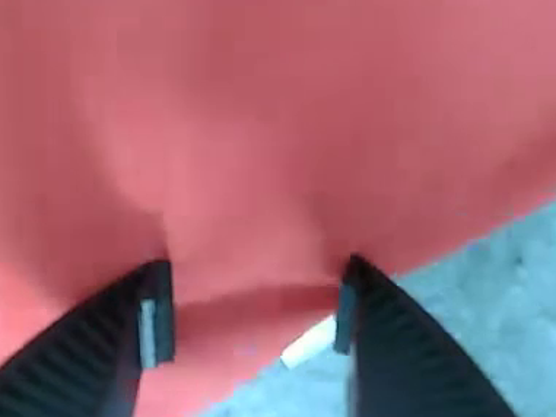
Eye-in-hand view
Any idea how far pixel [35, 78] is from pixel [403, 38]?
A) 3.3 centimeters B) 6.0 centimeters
B
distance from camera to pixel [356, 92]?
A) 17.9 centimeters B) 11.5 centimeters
B
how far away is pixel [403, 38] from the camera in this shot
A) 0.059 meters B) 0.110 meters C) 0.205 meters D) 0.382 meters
B
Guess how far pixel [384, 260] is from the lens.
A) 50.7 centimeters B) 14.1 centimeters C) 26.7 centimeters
B
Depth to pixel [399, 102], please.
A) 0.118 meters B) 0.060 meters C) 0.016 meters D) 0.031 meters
A
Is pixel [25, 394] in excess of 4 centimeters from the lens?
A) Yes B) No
A
